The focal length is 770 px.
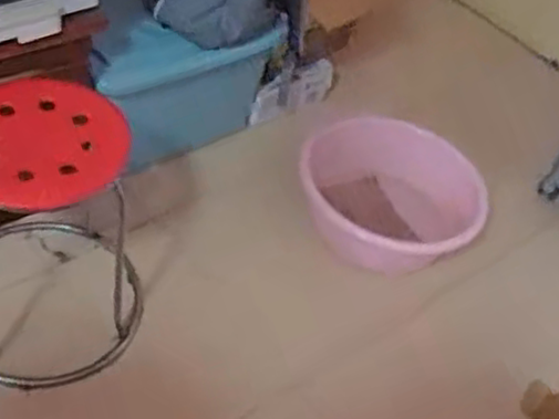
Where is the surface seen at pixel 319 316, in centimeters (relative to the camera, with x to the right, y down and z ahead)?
(7.5, 21.3, 156.9)

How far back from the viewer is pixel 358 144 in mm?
1724

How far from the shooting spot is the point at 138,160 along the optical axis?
1.65 meters

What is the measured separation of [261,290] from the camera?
1.60 metres

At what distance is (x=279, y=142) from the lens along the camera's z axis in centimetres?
168.7

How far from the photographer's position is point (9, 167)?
43.85 inches

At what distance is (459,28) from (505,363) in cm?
101.2

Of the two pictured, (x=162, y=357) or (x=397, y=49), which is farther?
(x=397, y=49)

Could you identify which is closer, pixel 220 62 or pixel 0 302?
pixel 0 302

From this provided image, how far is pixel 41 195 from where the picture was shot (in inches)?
43.86

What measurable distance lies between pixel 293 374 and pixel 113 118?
61.9 centimetres

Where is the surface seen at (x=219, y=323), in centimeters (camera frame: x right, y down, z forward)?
(-12.4, 23.0, 157.2)

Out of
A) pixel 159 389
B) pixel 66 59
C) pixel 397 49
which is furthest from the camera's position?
pixel 397 49

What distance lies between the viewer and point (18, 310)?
1.45m

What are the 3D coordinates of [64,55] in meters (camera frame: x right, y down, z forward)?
(-0.377, -0.270, 1.314)

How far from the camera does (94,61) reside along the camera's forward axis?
1417 millimetres

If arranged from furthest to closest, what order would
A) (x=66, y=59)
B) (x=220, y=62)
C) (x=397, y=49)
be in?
1. (x=397, y=49)
2. (x=220, y=62)
3. (x=66, y=59)

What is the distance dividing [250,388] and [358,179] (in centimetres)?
53.7

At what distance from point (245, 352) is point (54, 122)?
610 millimetres

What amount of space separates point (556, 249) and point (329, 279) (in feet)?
2.00

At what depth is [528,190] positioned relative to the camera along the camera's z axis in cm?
203.0

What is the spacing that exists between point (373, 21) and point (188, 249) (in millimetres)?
903
